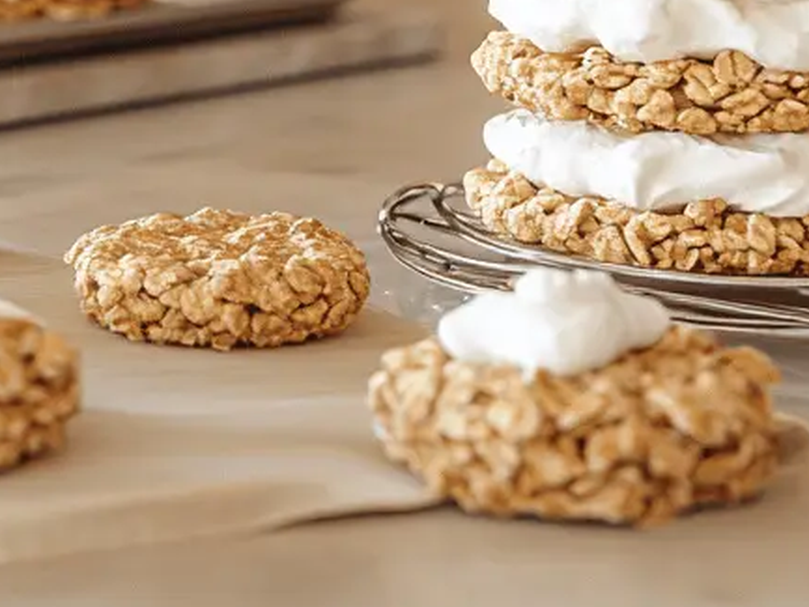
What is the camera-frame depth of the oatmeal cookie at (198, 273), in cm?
93.2
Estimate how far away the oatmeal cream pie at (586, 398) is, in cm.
84.5
